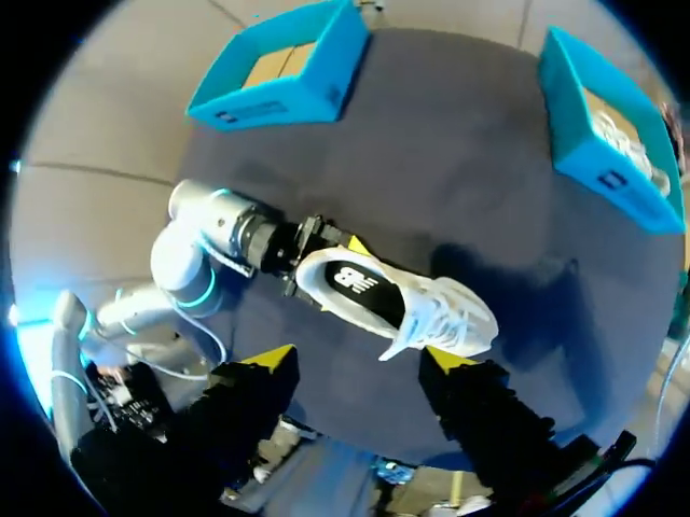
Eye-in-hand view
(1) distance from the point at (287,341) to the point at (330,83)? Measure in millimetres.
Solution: 491 millimetres.
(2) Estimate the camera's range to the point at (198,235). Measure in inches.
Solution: 11.7 inches.
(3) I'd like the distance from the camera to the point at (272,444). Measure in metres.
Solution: 1.461 metres.
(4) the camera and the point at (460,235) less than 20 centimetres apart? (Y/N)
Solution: N.
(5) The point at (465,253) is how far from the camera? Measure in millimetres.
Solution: 318 millimetres.
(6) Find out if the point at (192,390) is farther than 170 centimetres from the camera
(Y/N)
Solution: N.
